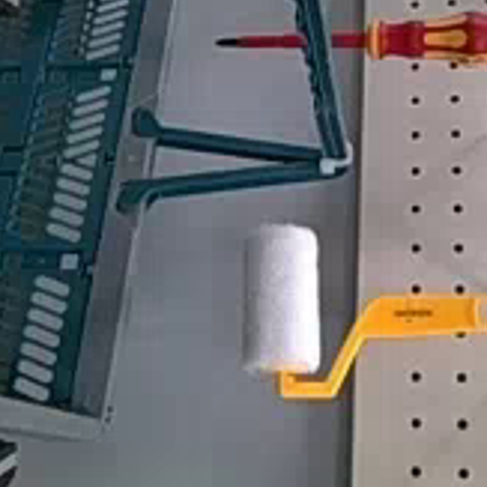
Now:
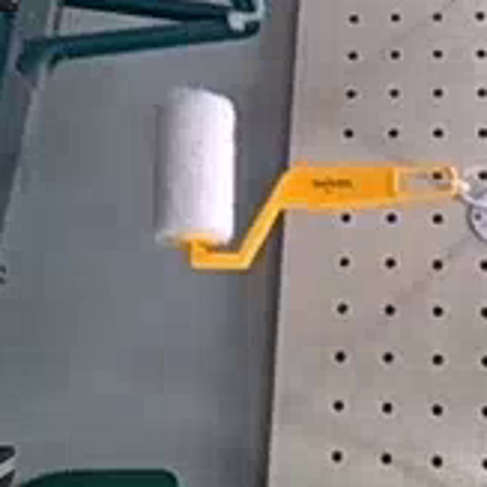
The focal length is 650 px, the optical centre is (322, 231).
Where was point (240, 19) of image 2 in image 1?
[331, 165]
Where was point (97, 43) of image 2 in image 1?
[192, 184]
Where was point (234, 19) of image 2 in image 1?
[325, 165]
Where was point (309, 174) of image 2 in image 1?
[390, 304]
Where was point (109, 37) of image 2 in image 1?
[204, 178]
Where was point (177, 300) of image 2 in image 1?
[249, 409]
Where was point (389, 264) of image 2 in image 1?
[460, 379]
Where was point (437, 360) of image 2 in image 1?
out of view
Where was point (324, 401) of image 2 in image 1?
out of view
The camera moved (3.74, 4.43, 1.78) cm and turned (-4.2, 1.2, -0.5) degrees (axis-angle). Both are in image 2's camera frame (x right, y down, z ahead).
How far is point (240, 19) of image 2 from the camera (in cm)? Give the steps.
Match in image 1: (331, 165)
Lens distortion: small
Corrected for the turn = (331, 165) rotated by (4.2, -1.2, 0.5) degrees = (318, 116)
Shift in y = 116 - 19 = 97 px
Pixels from centre = 116 - 231 = -115 px
Depth = (focal length * move down - pixels from centre * move ahead) / shift = (650 * 4.43 - (-115) * 1.78) / 97 = (2879.5 - (-204.7)) / 97 = 3084.2 / 97 = 31.8 cm
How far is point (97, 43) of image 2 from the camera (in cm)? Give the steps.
Match in image 1: (192, 184)
Lens distortion: small
Corrected for the turn = (192, 184) rotated by (4.2, -1.2, 0.5) degrees = (177, 134)
Shift in y = 134 - 43 = 91 px
Pixels from centre = 134 - 231 = -97 px
Depth = (focal length * move down - pixels from centre * move ahead) / shift = (650 * 4.43 - (-97) * 1.78) / 91 = (2879.5 - (-172.66)) / 91 = 3052.16 / 91 = 33.5 cm
